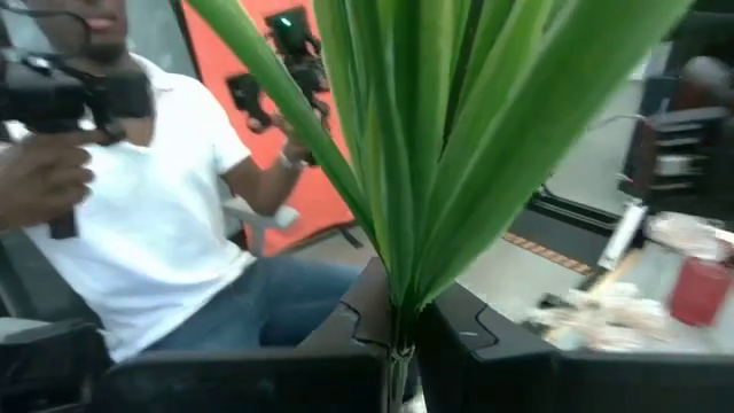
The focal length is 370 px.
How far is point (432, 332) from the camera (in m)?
0.077
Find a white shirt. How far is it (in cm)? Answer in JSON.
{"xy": [151, 258], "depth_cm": 74.2}
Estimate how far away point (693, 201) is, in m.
0.214
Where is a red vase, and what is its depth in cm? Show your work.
Location: (704, 277)
Edges: (688, 324), (711, 260)
Apparent size = sqrt((711 - 688)^2 + (324 - 260)^2) = 68 px
Real size ≈ 10.0 cm
Depth = focal length * real size / apparent size = 370 * 10.0 / 68 = 54.4 cm
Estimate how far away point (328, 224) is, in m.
2.236
